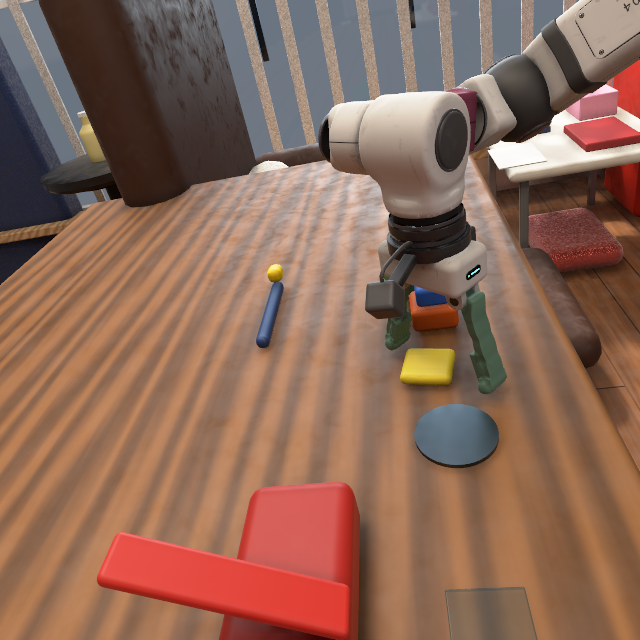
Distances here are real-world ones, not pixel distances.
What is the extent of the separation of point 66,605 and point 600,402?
1.501 feet

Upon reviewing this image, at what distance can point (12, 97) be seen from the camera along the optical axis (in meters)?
2.579

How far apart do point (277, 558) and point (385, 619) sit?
0.261ft

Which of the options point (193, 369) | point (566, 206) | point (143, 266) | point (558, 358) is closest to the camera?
point (558, 358)

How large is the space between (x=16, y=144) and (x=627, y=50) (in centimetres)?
293.7

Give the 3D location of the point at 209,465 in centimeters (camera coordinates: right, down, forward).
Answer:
(-10.1, 13.3, 48.6)

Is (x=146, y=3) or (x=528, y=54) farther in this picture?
(x=146, y=3)

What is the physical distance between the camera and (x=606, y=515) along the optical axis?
36.7 cm

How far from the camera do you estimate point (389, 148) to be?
1.269ft

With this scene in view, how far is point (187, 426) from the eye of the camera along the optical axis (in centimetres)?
53.7

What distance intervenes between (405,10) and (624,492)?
2466 mm

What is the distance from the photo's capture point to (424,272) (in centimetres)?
43.9

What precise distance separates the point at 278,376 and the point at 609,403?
1256 mm

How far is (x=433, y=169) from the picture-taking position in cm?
38.0

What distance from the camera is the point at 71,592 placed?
0.405 metres

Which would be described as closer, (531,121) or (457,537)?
(457,537)

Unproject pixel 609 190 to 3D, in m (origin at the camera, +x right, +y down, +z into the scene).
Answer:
(1.377, -0.616, 2.519)

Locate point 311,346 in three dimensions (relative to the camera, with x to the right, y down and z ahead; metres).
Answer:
(-0.010, 0.030, 0.608)

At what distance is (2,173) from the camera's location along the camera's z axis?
109.47 inches

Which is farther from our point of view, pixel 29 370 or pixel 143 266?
pixel 143 266

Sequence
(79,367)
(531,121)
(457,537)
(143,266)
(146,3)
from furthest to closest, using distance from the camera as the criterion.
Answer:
(146,3) > (143,266) > (79,367) > (531,121) > (457,537)

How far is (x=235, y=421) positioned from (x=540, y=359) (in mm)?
304

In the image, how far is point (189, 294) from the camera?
0.783 meters
